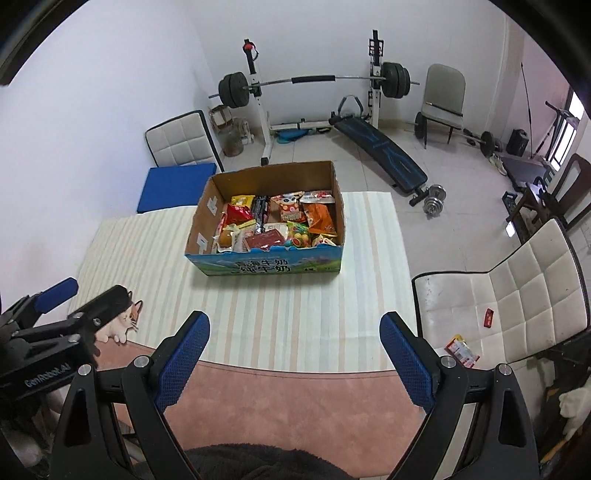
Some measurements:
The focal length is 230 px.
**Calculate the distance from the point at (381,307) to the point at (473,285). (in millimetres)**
584

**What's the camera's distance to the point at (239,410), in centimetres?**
37.5

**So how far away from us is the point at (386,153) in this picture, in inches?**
60.6

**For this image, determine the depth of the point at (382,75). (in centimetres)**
128.3

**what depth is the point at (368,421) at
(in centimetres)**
33.2

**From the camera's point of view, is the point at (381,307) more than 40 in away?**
No.

